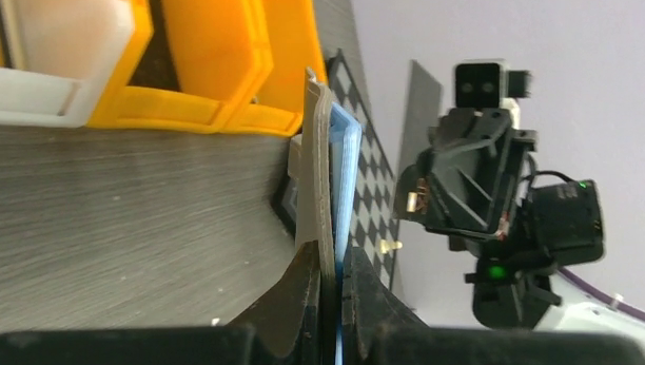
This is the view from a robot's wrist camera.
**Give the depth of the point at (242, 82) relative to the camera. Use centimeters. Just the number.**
34.9

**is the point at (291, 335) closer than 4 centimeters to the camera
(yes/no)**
no

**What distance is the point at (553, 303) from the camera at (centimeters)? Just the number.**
39.9

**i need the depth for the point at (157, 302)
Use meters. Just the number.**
0.321

